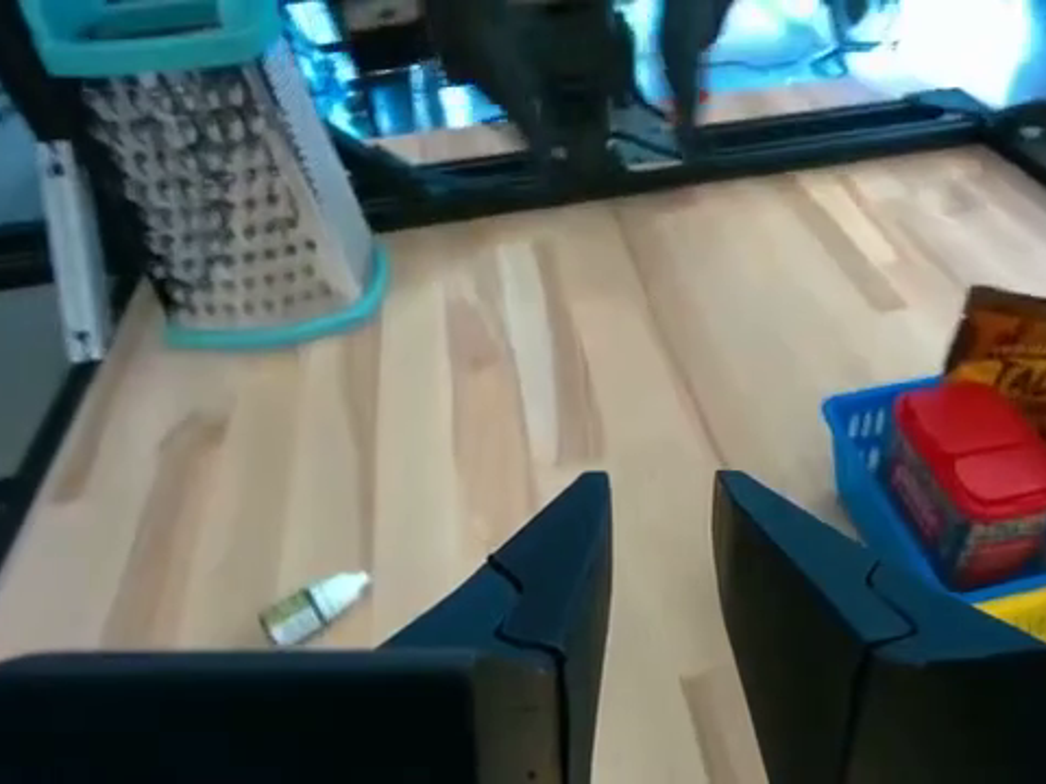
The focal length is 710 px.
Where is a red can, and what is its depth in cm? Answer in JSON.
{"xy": [977, 475], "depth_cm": 26.7}
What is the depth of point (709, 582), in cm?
33.5
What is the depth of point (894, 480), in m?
0.311
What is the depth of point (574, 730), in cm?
6.9
